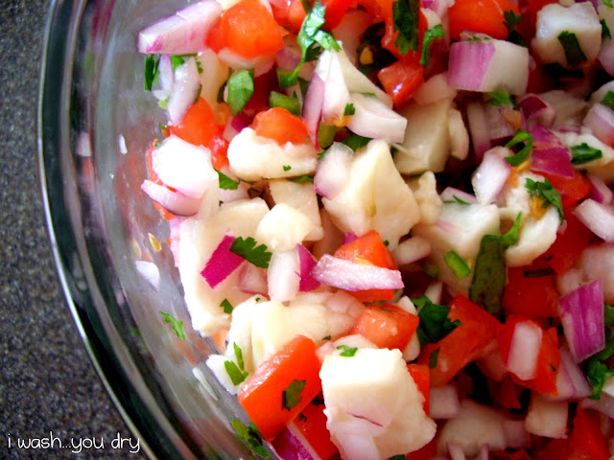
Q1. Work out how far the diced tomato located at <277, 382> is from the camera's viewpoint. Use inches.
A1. 5.6 inches

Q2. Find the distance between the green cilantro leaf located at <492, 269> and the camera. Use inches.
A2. 6.1 inches

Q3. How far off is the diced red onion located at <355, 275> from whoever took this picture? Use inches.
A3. 5.8 inches

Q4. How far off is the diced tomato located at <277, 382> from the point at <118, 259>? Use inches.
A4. 1.7 inches

